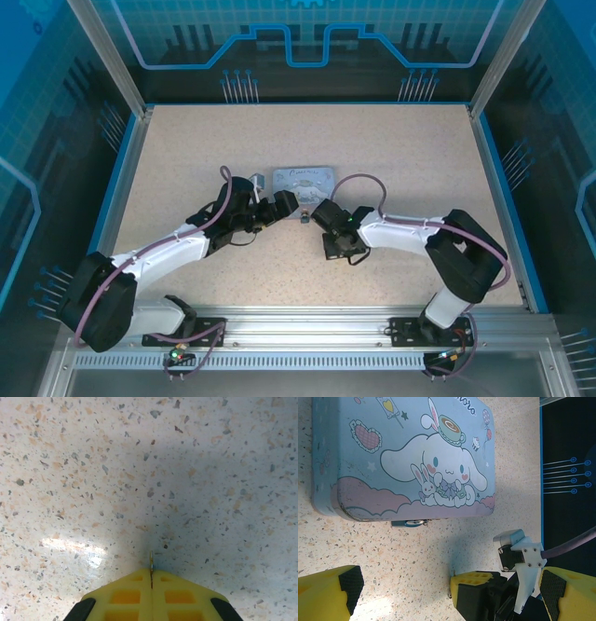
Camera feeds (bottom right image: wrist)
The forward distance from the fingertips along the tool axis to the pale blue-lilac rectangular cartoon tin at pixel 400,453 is 60 mm.
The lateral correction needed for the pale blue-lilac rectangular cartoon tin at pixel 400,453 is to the left.
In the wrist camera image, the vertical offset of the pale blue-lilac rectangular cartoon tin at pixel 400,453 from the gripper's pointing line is 50 mm up.
